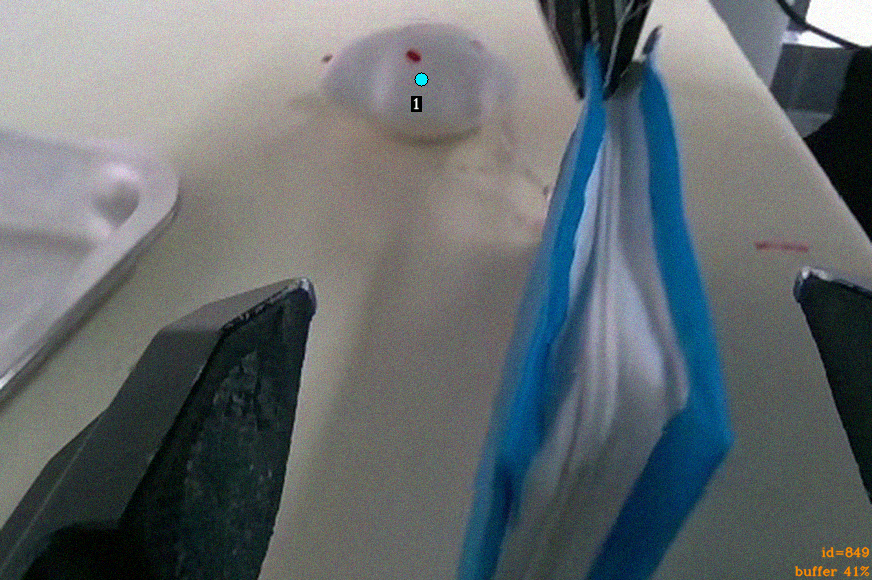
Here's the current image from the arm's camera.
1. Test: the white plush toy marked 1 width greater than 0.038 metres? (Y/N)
Y
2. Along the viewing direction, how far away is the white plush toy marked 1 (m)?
About 0.323 metres
